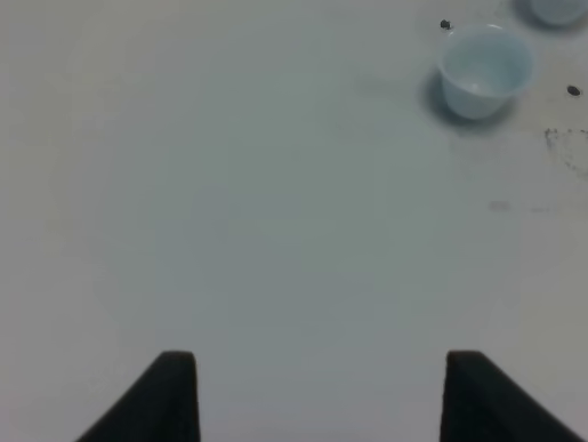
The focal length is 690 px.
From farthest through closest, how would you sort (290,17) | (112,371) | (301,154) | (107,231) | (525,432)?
(290,17), (301,154), (107,231), (112,371), (525,432)

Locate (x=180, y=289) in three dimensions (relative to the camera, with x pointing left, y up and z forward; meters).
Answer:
(0.054, -0.033, 0.332)

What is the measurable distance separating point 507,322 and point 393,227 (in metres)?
0.072

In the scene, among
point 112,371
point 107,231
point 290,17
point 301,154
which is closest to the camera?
point 112,371

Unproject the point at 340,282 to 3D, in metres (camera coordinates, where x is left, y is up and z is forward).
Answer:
(-0.023, -0.030, 0.335)

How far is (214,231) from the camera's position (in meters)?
0.351

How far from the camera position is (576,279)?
1.113 ft

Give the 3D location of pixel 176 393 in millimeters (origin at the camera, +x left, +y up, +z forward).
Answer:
(17, -26, 104)

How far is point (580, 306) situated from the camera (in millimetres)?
331

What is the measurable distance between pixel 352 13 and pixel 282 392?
253 mm

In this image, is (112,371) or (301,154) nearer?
(112,371)

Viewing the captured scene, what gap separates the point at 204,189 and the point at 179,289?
6.0 centimetres

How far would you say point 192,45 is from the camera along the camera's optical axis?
42.4 centimetres

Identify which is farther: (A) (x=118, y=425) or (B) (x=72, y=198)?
(B) (x=72, y=198)

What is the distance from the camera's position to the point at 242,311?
32.6cm

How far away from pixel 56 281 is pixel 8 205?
54 millimetres

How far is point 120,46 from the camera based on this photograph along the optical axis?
423mm

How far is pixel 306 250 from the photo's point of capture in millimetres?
345

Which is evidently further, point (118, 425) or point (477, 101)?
point (477, 101)

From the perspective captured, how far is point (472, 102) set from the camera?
369mm

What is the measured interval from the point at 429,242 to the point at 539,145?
0.310 feet

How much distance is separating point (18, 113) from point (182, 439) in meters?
0.328

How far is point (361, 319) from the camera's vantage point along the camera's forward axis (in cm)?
32.5
